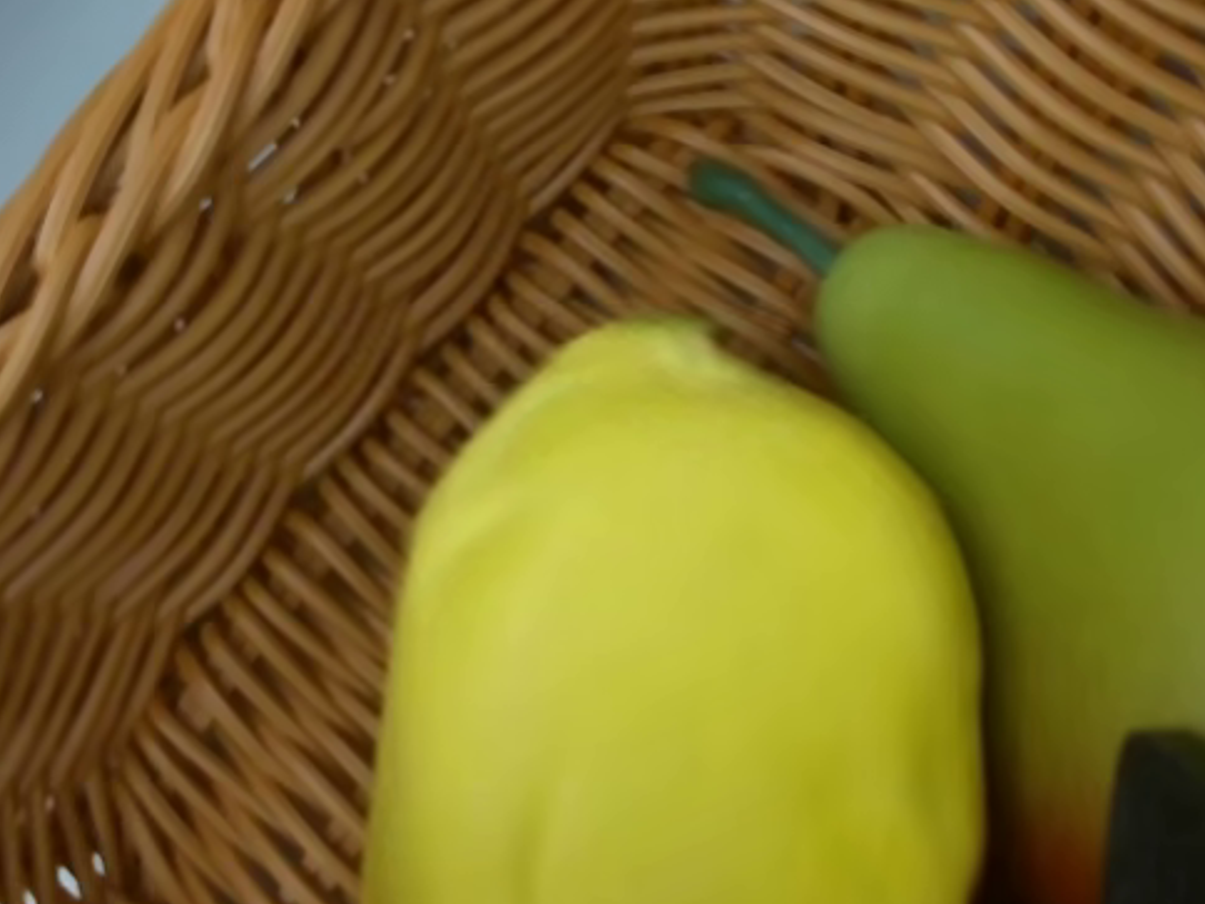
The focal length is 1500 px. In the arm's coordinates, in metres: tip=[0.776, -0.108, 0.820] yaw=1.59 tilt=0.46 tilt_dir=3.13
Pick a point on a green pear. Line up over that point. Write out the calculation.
Green pear: pixel (1071, 422)
Spot straight below the gripper: (523, 798)
Offset right in the picture ≈ 0.053 m
Offset up in the picture ≈ 0.033 m
Picture right, in the arm's axes = (cos(yaw), sin(yaw)) = (cos(1.59), sin(1.59)) = (-0.019, 1.000)
Picture up, in the arm's axes = (-sin(yaw), cos(yaw)) = (-1.000, -0.019)
Move = offset right × picture right + offset up × picture up = 0.053 × (-0.019, 1.000) + 0.033 × (-1.000, -0.019) = (-0.034, 0.052) m
New position = tip + move = (0.776, -0.108) + (-0.034, 0.052) = (0.742, -0.056) m
Distance to move = √((-0.034)² + 0.052²) = 0.062 m
Lined up before the move (within 0.02 m)? 0.062 ≥ 0.02, so no
